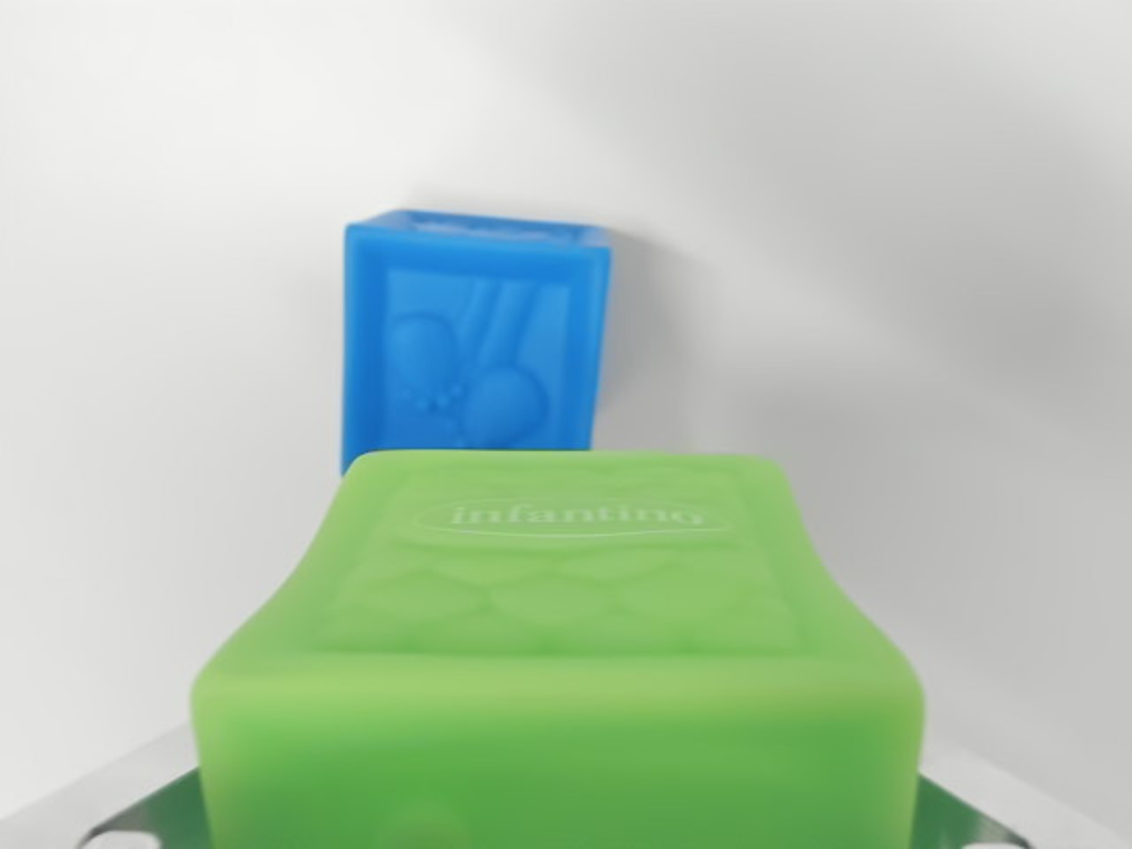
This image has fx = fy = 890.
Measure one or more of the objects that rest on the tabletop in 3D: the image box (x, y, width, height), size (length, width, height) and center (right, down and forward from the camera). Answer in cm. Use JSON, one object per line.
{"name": "blue toy block", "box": [343, 210, 267, 260], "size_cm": [5.2, 4.9, 5.0], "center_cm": [-1.9, -2.3, 20.9]}

